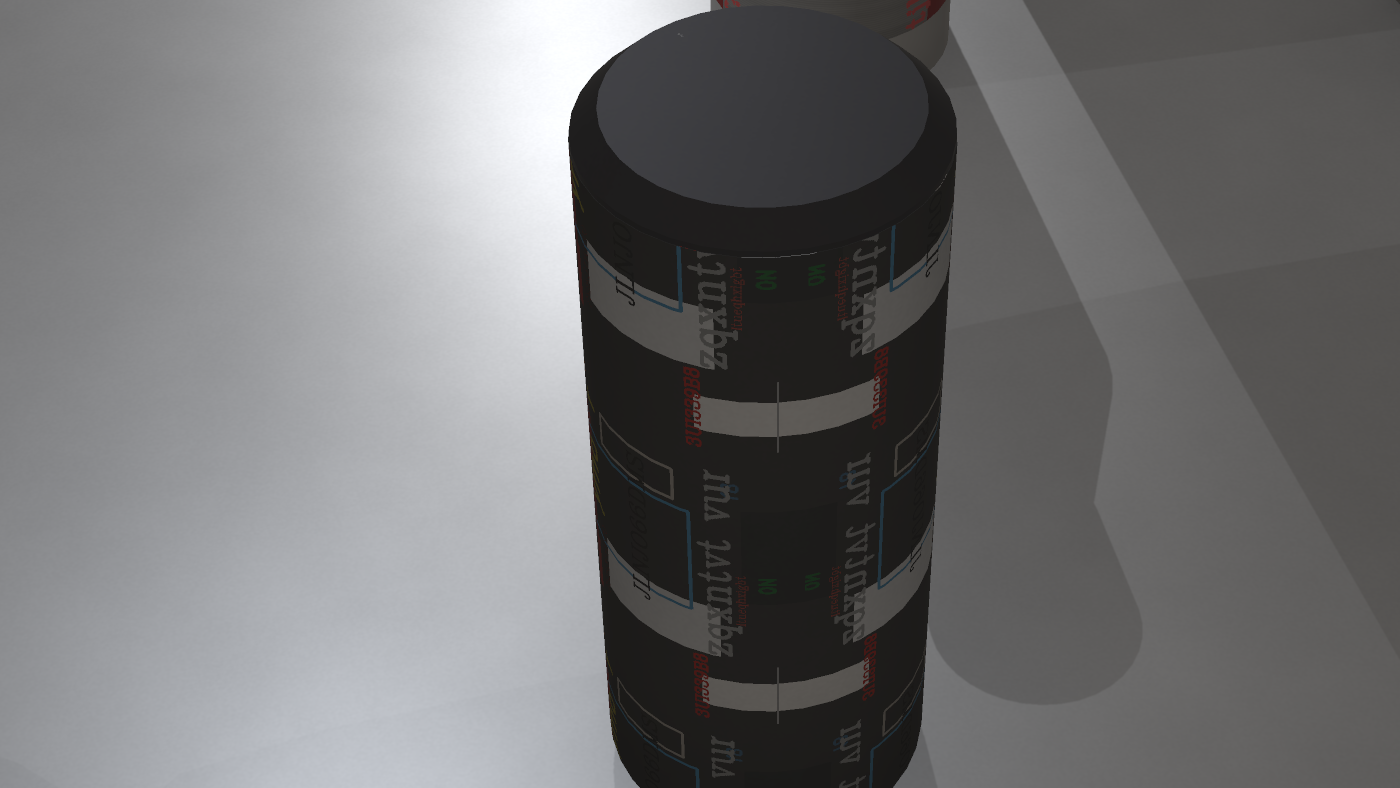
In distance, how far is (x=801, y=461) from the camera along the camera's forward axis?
353mm

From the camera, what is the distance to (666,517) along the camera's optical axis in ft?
1.204

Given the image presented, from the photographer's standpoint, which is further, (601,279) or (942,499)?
(942,499)

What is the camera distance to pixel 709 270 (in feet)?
1.082

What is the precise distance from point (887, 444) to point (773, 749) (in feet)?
0.208

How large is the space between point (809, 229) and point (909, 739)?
0.400 ft

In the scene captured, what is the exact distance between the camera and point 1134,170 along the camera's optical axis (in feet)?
1.781

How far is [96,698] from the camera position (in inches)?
17.45

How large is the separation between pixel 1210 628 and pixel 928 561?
79mm

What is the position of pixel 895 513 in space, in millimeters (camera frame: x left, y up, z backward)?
(-29, -18, -372)

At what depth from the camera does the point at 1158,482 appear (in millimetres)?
476

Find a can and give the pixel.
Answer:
(764, 392)

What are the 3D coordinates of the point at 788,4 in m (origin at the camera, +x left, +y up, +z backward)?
(-0.019, 0.084, -0.546)

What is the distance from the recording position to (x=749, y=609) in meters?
0.375

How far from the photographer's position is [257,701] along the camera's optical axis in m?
0.442

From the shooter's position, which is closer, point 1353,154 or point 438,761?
point 438,761

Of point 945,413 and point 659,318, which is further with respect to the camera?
point 945,413

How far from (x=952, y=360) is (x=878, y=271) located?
16.9 cm
